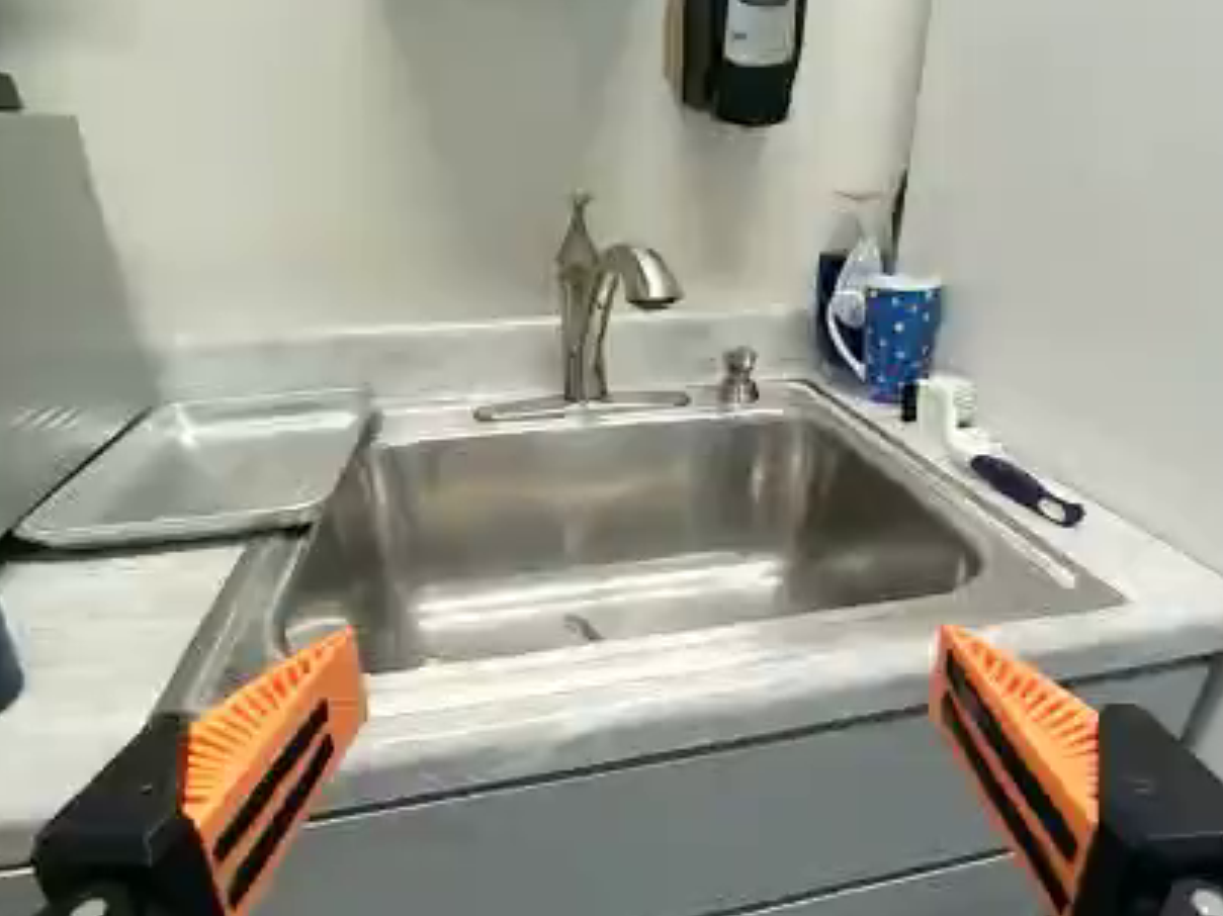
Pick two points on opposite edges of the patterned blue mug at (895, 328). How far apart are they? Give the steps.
Actual span ≈ 10.7 cm
Opposite edges: (866, 299), (930, 364)
Span in pixels = √((930 − 866)² + (364 − 299)²) = 91 px
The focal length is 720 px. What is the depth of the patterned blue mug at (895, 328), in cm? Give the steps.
Distance from the camera = focal length × actual span ÷ span in pixels = 720 × 10.7 ÷ 91 = 84.7 cm
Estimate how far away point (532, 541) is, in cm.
85.7
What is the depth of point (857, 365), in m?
0.905
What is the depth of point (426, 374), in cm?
89.6
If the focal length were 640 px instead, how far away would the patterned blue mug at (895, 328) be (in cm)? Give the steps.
Distance from the camera = focal length × actual span ÷ span in pixels = 640 × 10.7 ÷ 91 = 75.3 cm
